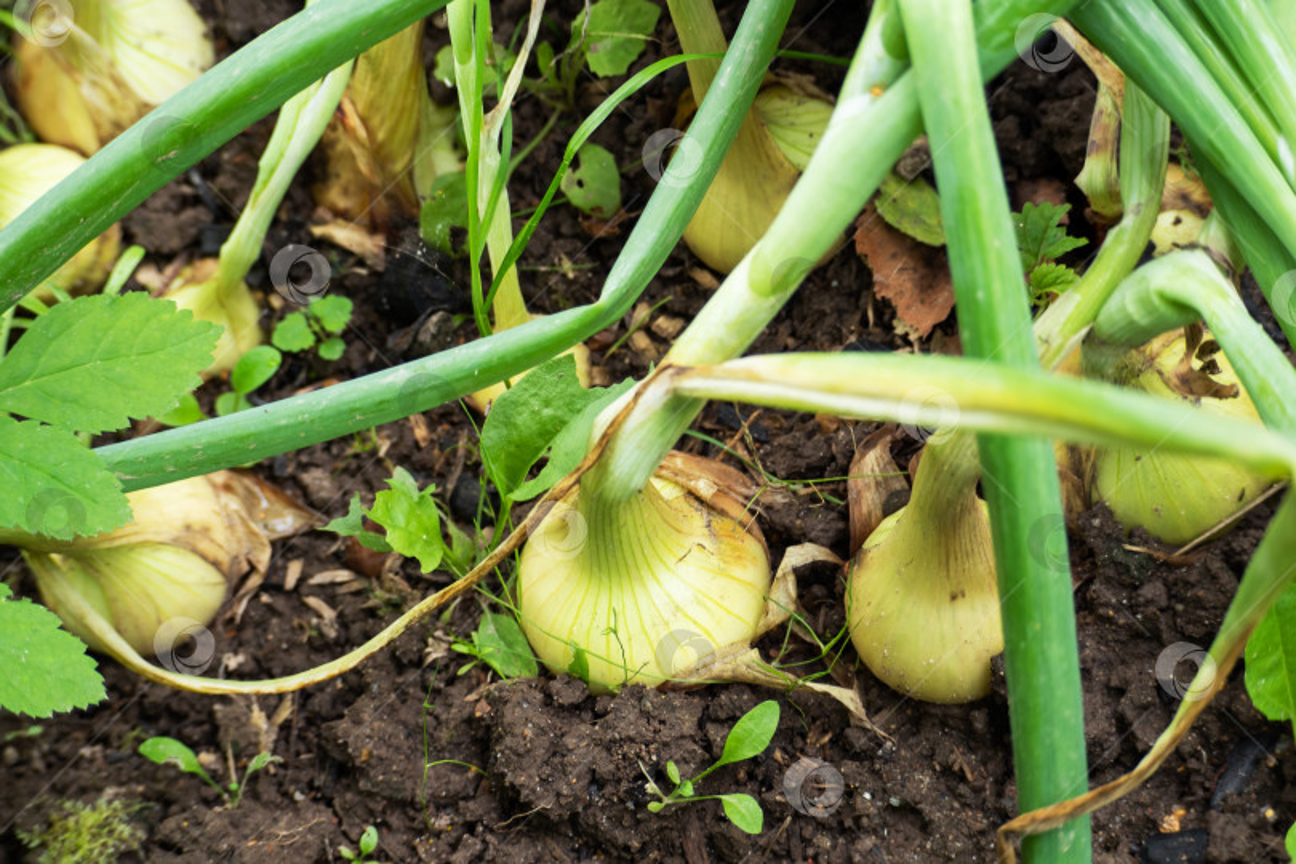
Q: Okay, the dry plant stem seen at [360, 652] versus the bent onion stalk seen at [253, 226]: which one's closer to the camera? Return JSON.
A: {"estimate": "dry plant stem"}
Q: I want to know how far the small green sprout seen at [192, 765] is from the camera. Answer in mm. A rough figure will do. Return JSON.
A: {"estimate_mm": 406}
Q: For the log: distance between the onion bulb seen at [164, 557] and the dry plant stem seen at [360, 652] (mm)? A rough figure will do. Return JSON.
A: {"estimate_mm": 83}
